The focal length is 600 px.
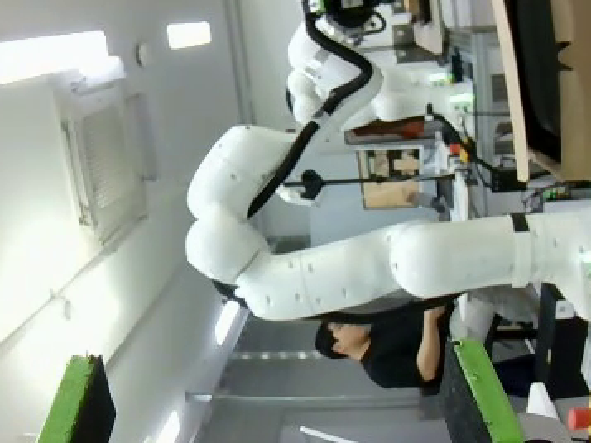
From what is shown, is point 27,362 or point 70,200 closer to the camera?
point 27,362

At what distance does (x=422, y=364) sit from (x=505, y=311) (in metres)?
0.476

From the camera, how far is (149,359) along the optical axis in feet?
11.848

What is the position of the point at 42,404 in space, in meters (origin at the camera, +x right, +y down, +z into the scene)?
(-1.116, 0.828, 2.449)

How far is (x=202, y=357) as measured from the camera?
4579mm

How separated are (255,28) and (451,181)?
3824 mm

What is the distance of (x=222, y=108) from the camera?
216.38 inches

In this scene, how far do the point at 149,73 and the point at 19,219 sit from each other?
69.90 inches

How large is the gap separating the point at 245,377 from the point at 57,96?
2.897 m

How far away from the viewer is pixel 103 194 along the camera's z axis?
314.2cm

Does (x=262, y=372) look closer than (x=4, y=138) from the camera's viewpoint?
No

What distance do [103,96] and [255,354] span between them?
106.43 inches

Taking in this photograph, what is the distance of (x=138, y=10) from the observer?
3697 mm

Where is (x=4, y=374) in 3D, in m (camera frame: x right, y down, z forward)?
(-1.166, 0.630, 2.192)

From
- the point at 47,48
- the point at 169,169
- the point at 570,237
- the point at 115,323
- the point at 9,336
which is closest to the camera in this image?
the point at 570,237

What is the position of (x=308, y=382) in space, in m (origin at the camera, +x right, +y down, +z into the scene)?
(0.118, 1.280, 4.688)

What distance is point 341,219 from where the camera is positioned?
17.292 ft

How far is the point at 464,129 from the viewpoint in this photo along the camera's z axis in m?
2.403

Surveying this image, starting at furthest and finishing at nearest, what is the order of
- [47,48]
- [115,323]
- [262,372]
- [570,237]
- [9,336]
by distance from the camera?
1. [262,372]
2. [115,323]
3. [47,48]
4. [9,336]
5. [570,237]

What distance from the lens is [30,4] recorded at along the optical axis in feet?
8.111

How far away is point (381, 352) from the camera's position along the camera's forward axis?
3003 millimetres

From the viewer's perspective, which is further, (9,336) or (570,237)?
(9,336)

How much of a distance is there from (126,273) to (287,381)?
1.883 m
